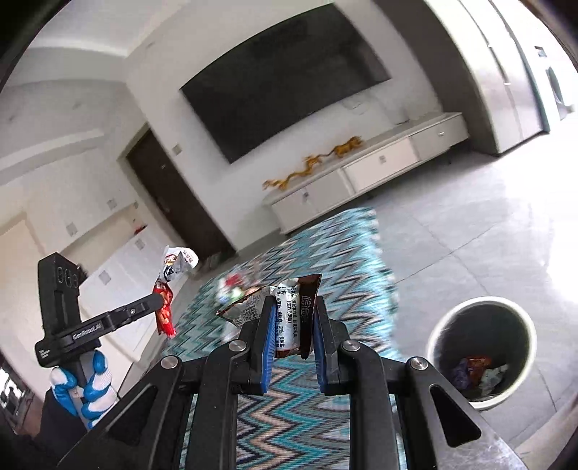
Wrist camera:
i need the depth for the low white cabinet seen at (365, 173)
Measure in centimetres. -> 149.9 cm
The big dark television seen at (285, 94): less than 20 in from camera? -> no
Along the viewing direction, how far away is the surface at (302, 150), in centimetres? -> 167.3 cm
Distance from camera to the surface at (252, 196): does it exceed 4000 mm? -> no
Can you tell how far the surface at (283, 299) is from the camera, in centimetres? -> 11.3 cm
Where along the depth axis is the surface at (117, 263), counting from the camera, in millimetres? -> 1877 mm
